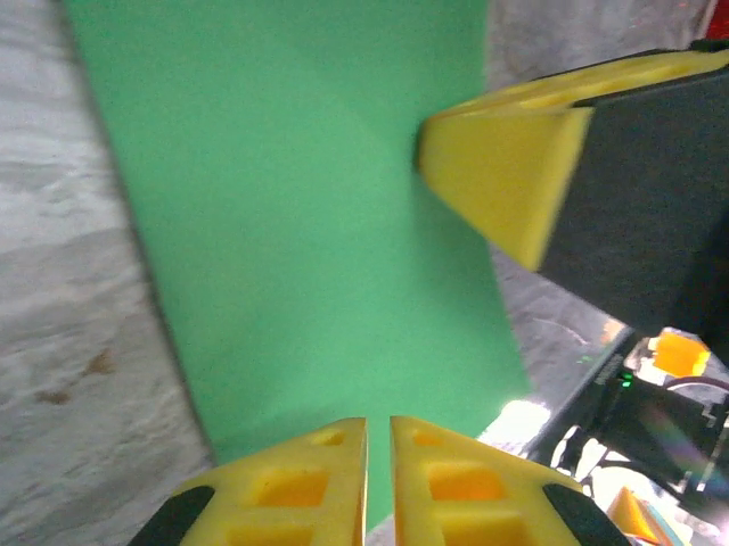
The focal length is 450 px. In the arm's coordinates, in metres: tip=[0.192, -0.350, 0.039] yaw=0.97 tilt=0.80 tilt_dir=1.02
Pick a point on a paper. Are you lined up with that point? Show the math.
Paper: at (309, 228)
Going straight down, the gripper lands at: (298, 385)
Error right in the image ~ 0.006 m
Error up in the image ~ 0.039 m
Image right, in the arm's axes = (cos(yaw), sin(yaw)) = (cos(0.97), sin(0.97)) = (0.565, 0.825)
Image up, in the arm's axes = (-sin(yaw), cos(yaw)) = (-0.825, 0.565)
Move = error right * image right + error up * image up = 0.006 * (0.565, 0.825) + 0.039 * (-0.825, 0.565) = (-0.029, 0.027) m
New position = tip + move = (0.192, -0.350) + (-0.029, 0.027) = (0.163, -0.323) m
Distance to move = sqrt((-0.029)**2 + 0.027**2) = 0.040 m
Lined up (within 0.02 m)? 0.040 >= 0.02, so no
